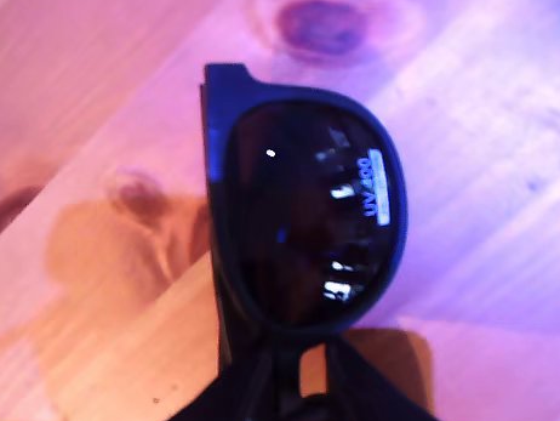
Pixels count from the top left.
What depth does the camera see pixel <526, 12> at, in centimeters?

Somewhere near 13.5 centimeters.

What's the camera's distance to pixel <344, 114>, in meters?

Its depth is about 0.118 meters.

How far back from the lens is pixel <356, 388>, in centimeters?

Somewhere near 9.8 centimeters.

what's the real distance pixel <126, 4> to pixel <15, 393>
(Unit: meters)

Around 0.120 meters.

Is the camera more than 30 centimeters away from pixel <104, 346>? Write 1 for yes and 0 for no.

0

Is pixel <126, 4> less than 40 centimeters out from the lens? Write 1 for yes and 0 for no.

1

